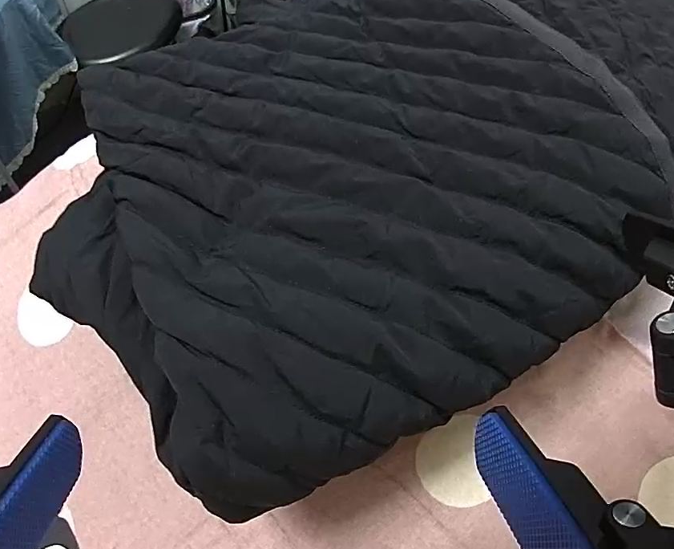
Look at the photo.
Operator: Point column 373, row 161 or point column 195, row 343, farther from camera?
Robot: point column 373, row 161
Operator: Find a black stool. Give the pixel, then the depth in centimeters.
Robot: column 120, row 26, 90 cm
Operator: Hey, which is nearer the camera, the black quilted jacket at column 361, row 183 or point column 406, row 509?
Robot: black quilted jacket at column 361, row 183
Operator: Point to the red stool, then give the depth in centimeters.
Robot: Red stool not visible.
Operator: Distance of point column 245, row 434 from the lens (centimeters)? No need to be exact. Leave out the unit.
Robot: 15
